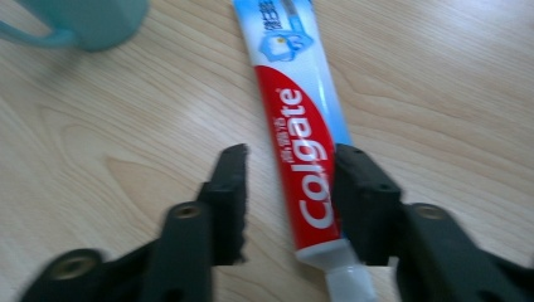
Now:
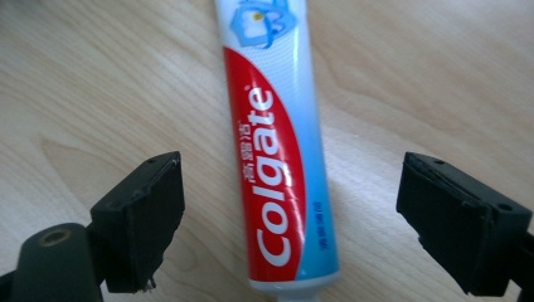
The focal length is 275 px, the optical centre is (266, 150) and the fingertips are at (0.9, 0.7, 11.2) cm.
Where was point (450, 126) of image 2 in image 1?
[465, 113]
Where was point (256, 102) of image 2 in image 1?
[287, 99]
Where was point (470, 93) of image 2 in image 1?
[478, 85]
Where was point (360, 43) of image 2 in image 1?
[369, 56]
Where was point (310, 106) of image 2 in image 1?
[333, 99]
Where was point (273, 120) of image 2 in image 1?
[304, 111]
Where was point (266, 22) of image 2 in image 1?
[288, 43]
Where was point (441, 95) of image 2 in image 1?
[451, 88]
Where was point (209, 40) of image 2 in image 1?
[242, 69]
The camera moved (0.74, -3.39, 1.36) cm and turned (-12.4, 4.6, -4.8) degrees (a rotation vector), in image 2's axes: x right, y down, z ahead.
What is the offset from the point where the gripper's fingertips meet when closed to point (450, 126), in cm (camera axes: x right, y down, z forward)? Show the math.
Same point in image 1: (465, 113)
Lens distortion: small
With the camera's turn undone = (465, 113) rotated by (12.4, -4.6, 4.8) degrees = (446, 70)
Shift in y = 70 - 126 = -56 px
Pixels from centre = 70 - 150 = -80 px
Depth = (focal length * move down - pixels from centre * move ahead) / shift = (275 * (-3.39) - (-80) * 1.36) / (-56) = (-932.25 - (-108.8)) / (-56) = -823.45 / (-56) = 14.7 cm
Right of the camera = (x - centre x) * depth / focal length = (450 - 266) * 14.7 / 275 = 9.8 cm
Down from the camera = (y - centre y) * depth / focal length = (126 - 150) * 14.7 / 275 = -1.3 cm
Offset = (right, down, depth) - fingertips = (9.8, -1.3, 14.7) - (0.9, 0.7, 11.2) = (8.9, -2.0, 3.5) cm
Between the fingers? no
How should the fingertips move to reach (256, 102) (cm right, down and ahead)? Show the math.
Same point in image 1: (287, 99)
Lens distortion: small
With the camera's turn undone = (287, 99) rotated by (12.4, -4.6, 4.8) degrees = (273, 35)
Shift in y = 35 - 102 = -67 px
Pixels from centre = 35 - 150 = -115 px
Depth = (focal length * move down - pixels from centre * move ahead) / shift = (275 * (-3.39) - (-115) * 1.36) / (-67) = (-932.25 - (-156.4)) / (-67) = -775.85 / (-67) = 11.6 cm
Right of the camera = (x - centre x) * depth / focal length = (256 - 266) * 11.6 / 275 = -0.4 cm
Down from the camera = (y - centre y) * depth / focal length = (102 - 150) * 11.6 / 275 = -2.0 cm
Offset = (right, down, depth) - fingertips = (-0.4, -2.0, 11.6) - (0.9, 0.7, 11.2) = (-1.3, -2.7, 0.4) cm
Between the fingers? no
